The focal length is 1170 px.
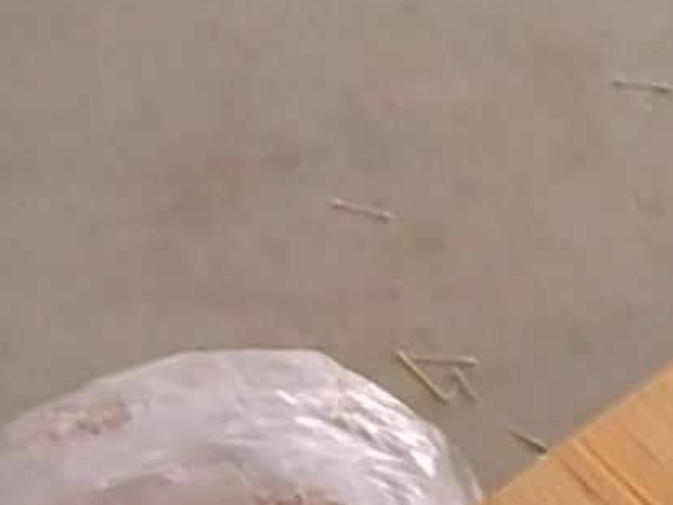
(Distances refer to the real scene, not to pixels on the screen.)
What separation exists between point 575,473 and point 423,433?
45.9 cm

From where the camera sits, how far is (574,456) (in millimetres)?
521

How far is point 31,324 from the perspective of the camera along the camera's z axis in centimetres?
131.7

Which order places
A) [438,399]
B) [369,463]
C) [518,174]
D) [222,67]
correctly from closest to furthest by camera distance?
1. [369,463]
2. [438,399]
3. [518,174]
4. [222,67]

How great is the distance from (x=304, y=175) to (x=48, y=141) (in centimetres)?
33.2

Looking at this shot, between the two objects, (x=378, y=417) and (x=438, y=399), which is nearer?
(x=378, y=417)

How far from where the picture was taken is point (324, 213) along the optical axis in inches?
49.62

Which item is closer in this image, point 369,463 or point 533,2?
point 369,463

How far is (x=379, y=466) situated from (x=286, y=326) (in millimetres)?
305

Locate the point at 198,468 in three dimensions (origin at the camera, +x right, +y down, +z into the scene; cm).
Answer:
(-10.0, 15.9, 88.2)

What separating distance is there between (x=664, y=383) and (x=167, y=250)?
0.838 metres

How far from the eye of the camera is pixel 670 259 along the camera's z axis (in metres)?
1.177

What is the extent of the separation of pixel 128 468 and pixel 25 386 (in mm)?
366

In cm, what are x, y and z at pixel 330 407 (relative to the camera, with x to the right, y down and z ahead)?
(-0.4, 12.6, 95.9)

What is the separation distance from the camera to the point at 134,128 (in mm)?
1435

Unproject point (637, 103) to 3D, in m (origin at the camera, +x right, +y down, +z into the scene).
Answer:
(0.345, -0.171, 1.322)

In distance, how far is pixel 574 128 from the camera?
130.3 centimetres

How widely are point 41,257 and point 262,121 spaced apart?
0.295 m

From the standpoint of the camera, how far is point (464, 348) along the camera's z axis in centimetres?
113.6

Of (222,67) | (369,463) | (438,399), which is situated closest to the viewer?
(369,463)

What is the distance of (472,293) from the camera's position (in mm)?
1180

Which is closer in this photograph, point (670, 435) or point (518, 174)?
point (670, 435)

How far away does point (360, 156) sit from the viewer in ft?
4.241
